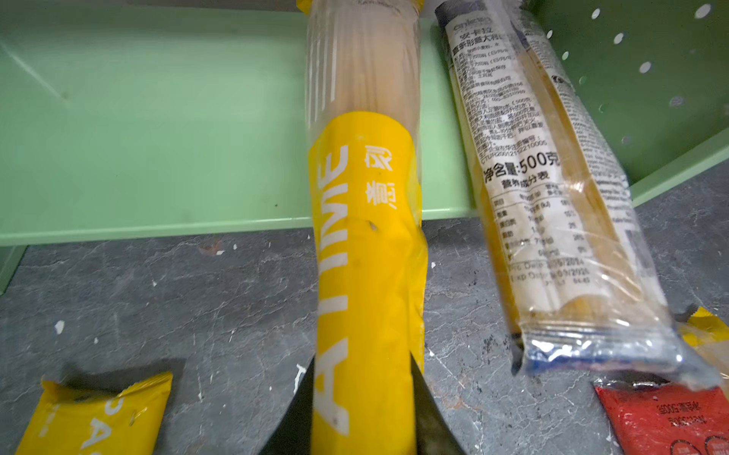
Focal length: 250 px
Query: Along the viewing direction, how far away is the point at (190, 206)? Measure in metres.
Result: Looks like 0.135 m.
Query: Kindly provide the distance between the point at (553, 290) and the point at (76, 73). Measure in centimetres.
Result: Around 29.6 cm.
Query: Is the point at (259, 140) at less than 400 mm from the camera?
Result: Yep
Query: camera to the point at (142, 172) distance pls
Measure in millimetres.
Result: It's roughly 140 mm from the lens.
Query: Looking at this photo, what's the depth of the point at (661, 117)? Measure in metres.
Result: Depth: 0.154 m.
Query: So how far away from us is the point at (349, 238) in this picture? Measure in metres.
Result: The depth is 0.067 m.
